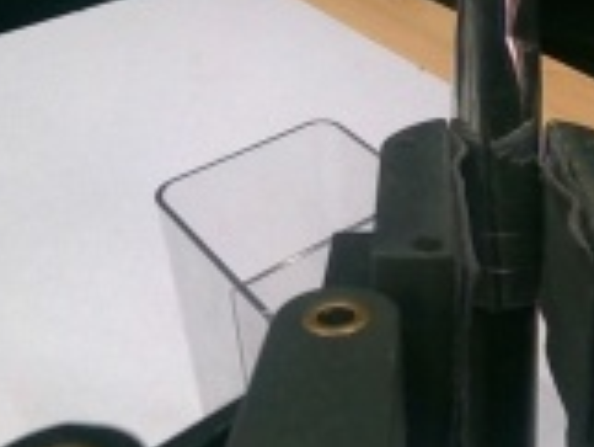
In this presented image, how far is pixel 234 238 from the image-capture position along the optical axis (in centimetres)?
25.3

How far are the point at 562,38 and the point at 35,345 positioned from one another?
1658 millimetres

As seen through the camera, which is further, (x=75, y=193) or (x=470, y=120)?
(x=75, y=193)

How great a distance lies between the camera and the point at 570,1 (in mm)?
1689

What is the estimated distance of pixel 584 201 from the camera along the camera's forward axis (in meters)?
0.078

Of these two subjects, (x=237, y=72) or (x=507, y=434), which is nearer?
(x=507, y=434)

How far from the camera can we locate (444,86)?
1.528 ft

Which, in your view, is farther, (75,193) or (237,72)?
(237,72)

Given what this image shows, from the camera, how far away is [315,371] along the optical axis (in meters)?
0.064

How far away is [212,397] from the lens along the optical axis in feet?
0.913

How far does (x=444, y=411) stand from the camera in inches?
2.97

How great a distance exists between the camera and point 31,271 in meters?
0.365

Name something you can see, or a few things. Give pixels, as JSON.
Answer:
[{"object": "clear box", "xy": [252, 249]}]

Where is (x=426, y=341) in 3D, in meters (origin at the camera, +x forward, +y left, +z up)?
(0.074, -0.012, -0.011)

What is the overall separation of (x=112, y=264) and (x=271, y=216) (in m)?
0.131

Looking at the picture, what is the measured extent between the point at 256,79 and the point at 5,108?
13.7 centimetres

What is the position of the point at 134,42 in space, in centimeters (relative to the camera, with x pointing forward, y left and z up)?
(52.1, 10.1, 11.5)

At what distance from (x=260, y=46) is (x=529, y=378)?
44.1 cm
